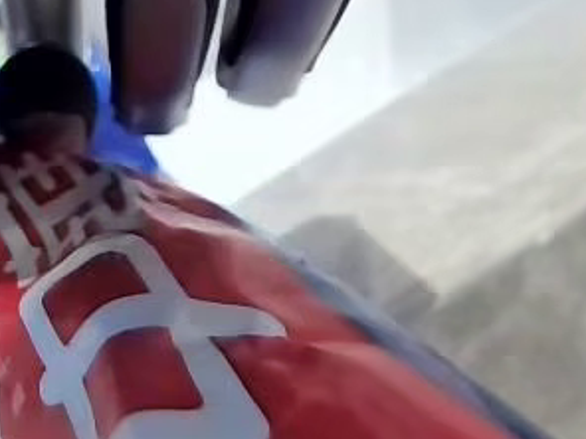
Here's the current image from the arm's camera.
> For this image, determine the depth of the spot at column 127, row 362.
~6.8 cm
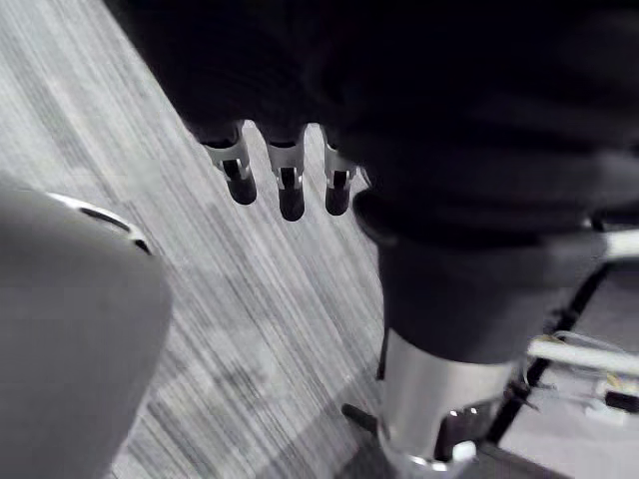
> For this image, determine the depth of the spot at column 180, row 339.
~55.2 cm
